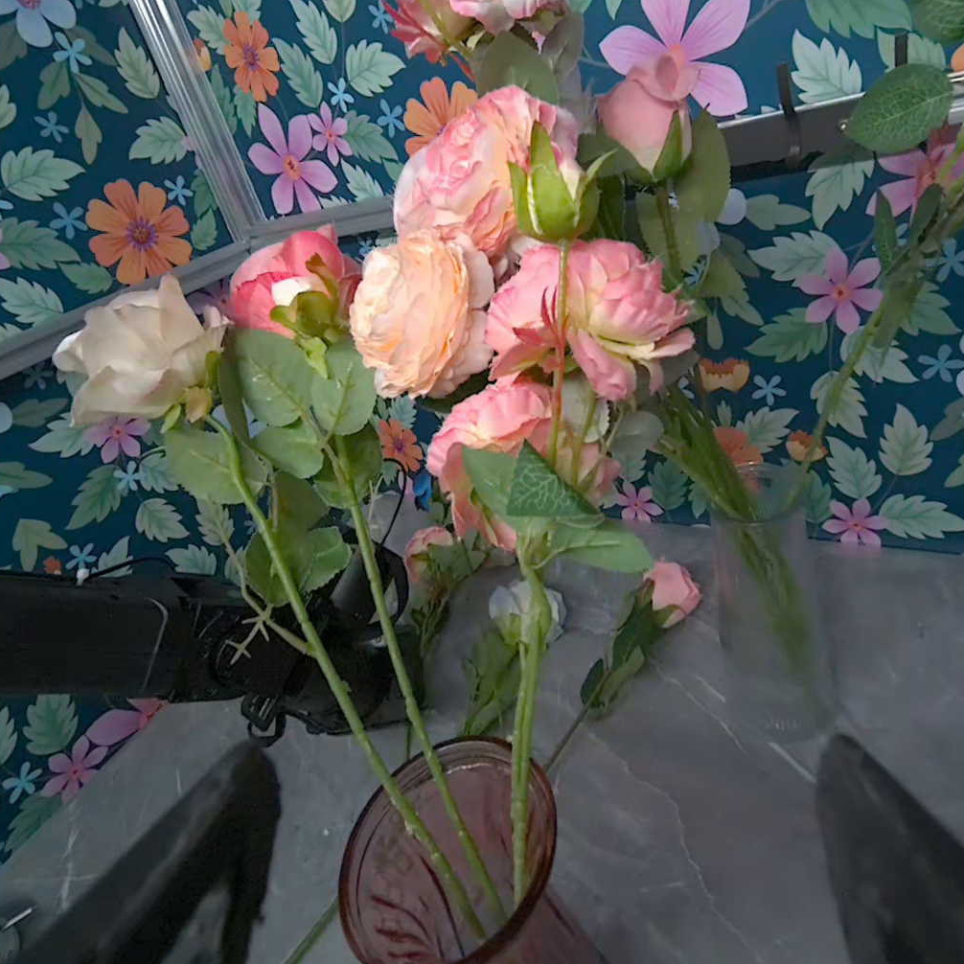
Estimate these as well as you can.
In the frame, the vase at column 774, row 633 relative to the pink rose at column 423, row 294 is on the right.
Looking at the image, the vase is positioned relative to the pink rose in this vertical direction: down.
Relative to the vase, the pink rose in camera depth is closer.
